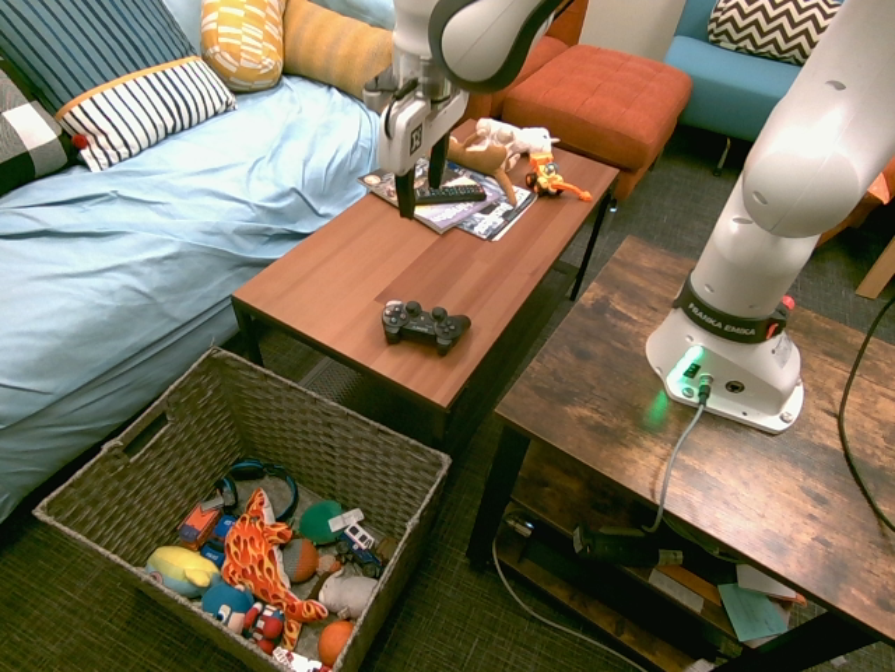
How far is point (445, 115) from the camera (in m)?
0.73
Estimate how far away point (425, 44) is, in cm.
61.1
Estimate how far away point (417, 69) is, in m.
0.63
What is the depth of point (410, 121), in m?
0.64
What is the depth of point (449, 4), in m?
0.50
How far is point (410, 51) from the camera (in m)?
0.62
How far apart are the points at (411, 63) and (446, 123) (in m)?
0.12
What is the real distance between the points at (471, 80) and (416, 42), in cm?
12.6
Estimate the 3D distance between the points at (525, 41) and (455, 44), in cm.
6.5
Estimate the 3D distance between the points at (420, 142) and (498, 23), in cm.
21.2
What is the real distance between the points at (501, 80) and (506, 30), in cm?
4.6
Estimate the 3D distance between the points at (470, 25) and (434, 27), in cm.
4.4
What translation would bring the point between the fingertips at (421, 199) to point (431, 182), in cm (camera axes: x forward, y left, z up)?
2.3, -1.4, 3.1
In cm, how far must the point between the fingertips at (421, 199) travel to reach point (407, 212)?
4.9
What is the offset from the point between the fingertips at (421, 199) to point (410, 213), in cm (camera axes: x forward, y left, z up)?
-3.7, 1.4, -2.9
